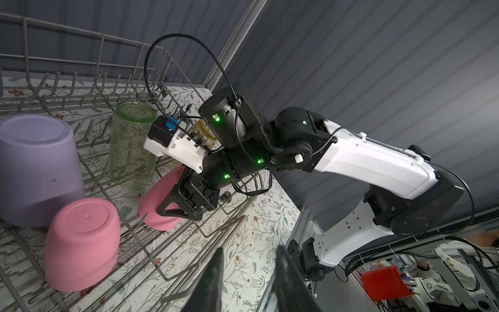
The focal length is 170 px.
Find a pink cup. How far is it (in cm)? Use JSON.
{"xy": [82, 242], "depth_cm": 19.6}
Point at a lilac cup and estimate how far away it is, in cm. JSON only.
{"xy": [54, 169], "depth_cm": 21.8}
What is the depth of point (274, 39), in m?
0.698
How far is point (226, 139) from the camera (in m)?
0.235
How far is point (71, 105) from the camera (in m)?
0.405
